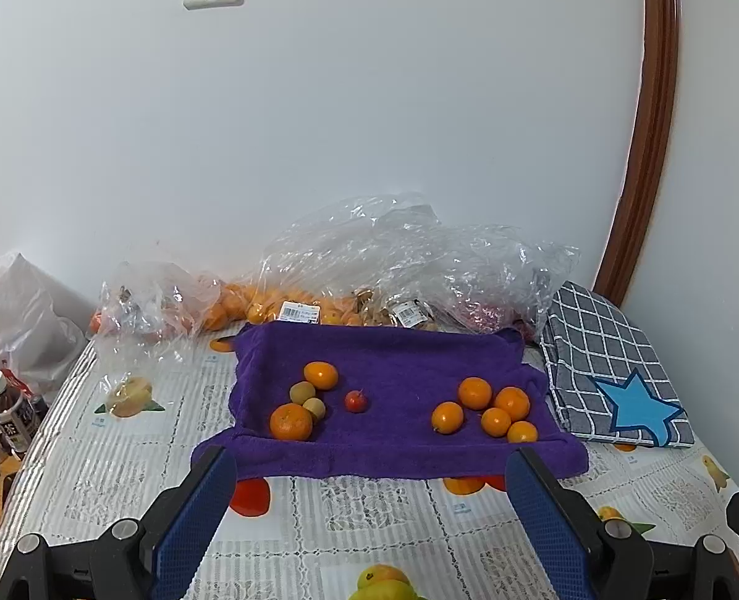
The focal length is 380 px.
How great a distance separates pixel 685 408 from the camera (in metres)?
0.503

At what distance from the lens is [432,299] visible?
21.71 inches

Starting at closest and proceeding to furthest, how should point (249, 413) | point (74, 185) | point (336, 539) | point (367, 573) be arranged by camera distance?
1. point (367, 573)
2. point (336, 539)
3. point (249, 413)
4. point (74, 185)

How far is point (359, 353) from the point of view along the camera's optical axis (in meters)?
0.493

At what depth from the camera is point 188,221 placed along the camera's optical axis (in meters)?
0.549

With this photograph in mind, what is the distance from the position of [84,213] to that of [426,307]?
1.917 ft

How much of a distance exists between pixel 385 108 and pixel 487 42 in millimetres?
215

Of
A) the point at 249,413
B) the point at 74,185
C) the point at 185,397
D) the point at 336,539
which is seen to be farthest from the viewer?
the point at 74,185

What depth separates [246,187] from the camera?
1.795 ft

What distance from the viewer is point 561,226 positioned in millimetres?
675

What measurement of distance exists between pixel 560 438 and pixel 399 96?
0.514 meters

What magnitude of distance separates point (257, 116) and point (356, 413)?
0.439 m

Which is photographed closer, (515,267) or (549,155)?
(515,267)

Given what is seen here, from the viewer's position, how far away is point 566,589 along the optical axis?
0.057 metres

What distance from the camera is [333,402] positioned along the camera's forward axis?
408 millimetres

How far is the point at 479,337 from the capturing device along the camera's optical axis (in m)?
0.513

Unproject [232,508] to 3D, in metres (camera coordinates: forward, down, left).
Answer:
(0.271, 0.173, 0.118)

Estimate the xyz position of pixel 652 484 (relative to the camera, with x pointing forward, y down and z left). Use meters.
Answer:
(0.319, 0.207, -0.339)

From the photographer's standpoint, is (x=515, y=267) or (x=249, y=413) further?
(x=515, y=267)

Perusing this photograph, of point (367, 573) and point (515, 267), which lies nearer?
point (367, 573)

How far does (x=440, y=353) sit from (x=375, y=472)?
0.734 feet

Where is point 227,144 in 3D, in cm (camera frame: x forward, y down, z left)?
(51.1, -23.9, 21.1)

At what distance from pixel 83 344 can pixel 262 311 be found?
1.156 ft
